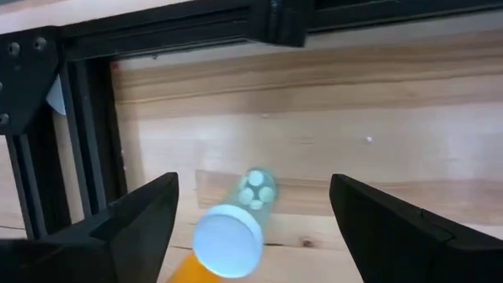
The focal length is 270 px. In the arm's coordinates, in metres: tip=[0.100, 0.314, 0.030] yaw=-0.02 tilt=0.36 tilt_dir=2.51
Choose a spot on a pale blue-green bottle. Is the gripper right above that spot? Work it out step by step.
Pale blue-green bottle: at (242, 217)
Where the gripper would land: (275, 165)
Gap right in the image ~ -0.002 m
Gap up in the image ~ -0.005 m
Image right, in the arm's axes = (cos(yaw), sin(yaw)) = (cos(-0.02), sin(-0.02)) = (1.000, -0.020)
Image up, in the arm's axes = (-sin(yaw), cos(yaw)) = (0.020, 1.000)
Move = gap right * image right + gap up * image up = -0.002 * (1.000, -0.020) + (-0.005) * (0.020, 1.000) = (-0.002, -0.005) m
Goal = tip + move = (0.100, 0.314) + (-0.002, -0.005) = (0.098, 0.309) m
Distance to move = sqrt((-0.002)**2 + (-0.005)**2) = 0.005 m
Lined up (within 0.02 m)? 0.005 < 0.02, so yes
